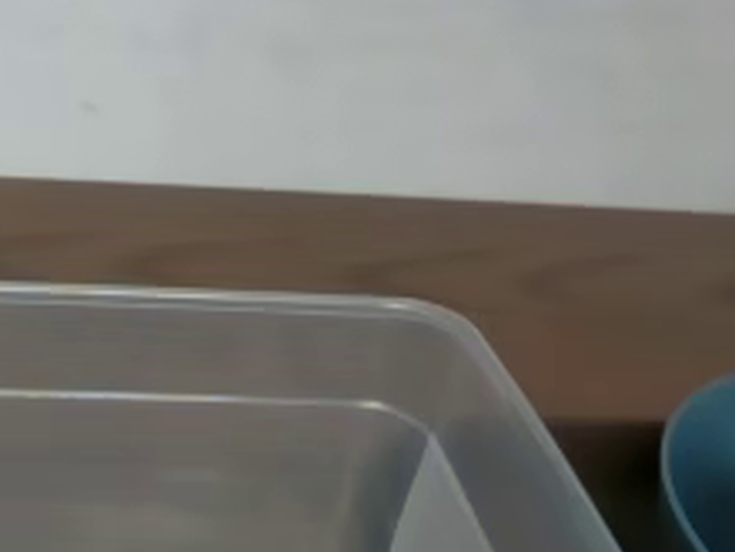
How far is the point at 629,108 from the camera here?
26.06 inches

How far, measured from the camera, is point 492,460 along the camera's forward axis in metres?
0.28

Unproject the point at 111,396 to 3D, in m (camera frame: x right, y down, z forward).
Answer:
(-0.074, 0.035, 0.305)

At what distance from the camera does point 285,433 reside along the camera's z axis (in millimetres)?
323

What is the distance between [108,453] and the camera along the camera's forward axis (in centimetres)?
31.2

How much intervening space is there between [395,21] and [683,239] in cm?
21.0

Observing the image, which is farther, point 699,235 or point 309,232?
point 699,235

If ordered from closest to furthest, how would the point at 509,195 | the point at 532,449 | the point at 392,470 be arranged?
the point at 532,449 < the point at 392,470 < the point at 509,195

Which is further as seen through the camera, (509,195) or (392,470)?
(509,195)

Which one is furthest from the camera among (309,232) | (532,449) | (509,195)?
(509,195)

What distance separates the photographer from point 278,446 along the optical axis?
32.5 cm

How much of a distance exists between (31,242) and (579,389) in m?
0.27

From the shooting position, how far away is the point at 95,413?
0.30m

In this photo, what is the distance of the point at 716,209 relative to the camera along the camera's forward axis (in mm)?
707

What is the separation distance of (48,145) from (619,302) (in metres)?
0.31

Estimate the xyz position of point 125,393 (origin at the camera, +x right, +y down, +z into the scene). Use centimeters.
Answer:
(-7.0, 3.4, 30.5)

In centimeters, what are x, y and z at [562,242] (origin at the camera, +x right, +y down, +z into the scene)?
(10.4, -1.7, 63.3)

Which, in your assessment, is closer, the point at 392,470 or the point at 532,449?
the point at 532,449

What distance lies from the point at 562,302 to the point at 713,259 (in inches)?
4.99

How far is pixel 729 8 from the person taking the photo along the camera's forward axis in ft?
2.13

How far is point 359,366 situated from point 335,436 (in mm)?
24

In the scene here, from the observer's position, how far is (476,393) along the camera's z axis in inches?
11.57

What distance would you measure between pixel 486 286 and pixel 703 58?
19.8 centimetres
